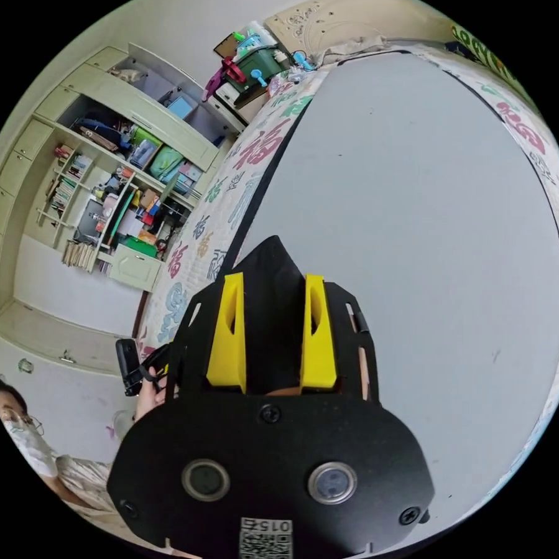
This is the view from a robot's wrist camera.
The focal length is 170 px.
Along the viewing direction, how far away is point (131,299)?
253 cm
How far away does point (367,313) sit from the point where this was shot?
14 cm
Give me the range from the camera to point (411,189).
15 cm
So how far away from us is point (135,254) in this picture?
196 cm
